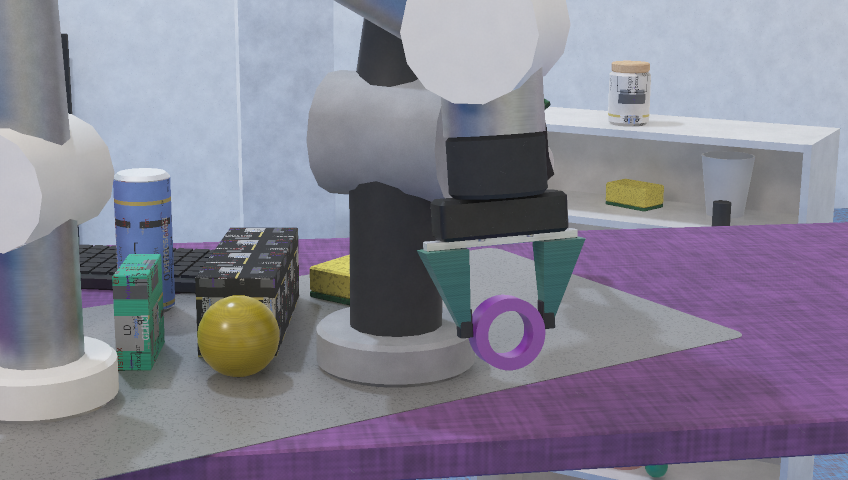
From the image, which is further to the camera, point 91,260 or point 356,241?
point 91,260

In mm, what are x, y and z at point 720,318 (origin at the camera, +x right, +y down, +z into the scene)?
(283, 75, 1250)

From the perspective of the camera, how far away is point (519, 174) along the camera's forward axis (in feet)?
2.794

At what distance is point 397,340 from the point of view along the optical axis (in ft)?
3.477

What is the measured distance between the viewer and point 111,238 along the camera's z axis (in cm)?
454.6

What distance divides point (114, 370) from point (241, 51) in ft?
7.853

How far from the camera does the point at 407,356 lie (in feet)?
3.426

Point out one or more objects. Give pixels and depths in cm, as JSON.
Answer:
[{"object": "ball", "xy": [238, 336], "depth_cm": 104.0}, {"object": "can", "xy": [145, 221], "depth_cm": 122.2}]

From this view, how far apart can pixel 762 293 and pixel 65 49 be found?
130.74 inches

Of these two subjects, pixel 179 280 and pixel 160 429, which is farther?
pixel 179 280

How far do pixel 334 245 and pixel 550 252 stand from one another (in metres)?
0.672

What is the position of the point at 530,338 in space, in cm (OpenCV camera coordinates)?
(7.3, 6.7, 89.3)

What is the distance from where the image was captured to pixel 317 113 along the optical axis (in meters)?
1.042

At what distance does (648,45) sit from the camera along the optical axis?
4.947 metres

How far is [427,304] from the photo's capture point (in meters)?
1.074

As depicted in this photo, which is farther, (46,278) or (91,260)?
(91,260)

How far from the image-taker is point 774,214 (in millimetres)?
2241

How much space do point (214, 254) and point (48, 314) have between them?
0.752ft
